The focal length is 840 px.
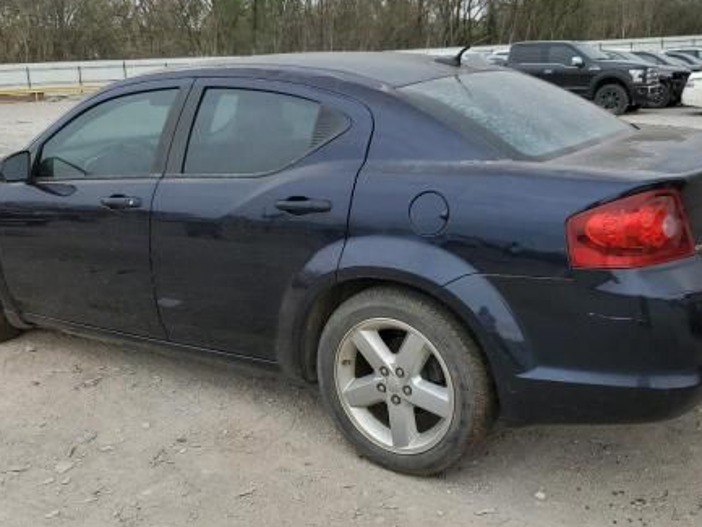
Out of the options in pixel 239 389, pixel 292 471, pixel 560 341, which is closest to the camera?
pixel 560 341

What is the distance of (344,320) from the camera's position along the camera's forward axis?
3221 millimetres

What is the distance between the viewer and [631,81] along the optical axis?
18.5 m

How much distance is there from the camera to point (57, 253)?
415 cm

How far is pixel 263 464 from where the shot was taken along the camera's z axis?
11.2 ft

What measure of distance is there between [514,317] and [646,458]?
99 centimetres

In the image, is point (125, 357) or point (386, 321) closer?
point (386, 321)

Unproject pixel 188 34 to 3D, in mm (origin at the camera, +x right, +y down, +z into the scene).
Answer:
(-10098, -14263, 52970)

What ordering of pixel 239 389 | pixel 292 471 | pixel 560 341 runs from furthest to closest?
pixel 239 389 → pixel 292 471 → pixel 560 341

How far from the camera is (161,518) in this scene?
308 centimetres

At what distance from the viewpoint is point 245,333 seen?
3.58 metres

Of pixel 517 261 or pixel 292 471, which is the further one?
pixel 292 471

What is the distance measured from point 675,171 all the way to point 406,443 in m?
1.39

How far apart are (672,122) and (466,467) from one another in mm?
15494

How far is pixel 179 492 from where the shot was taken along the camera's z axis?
324cm

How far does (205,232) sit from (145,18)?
173ft

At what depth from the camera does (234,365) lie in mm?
3718

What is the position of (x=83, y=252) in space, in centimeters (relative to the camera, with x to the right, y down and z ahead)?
(-126, -5, 403)

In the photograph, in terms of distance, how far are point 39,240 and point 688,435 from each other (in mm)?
3146

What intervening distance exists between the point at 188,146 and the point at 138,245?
50cm

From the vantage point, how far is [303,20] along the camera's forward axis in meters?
52.9

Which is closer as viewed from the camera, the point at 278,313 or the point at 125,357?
the point at 278,313

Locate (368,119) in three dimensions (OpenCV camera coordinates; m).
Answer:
(0.07, -0.56, 3.25)
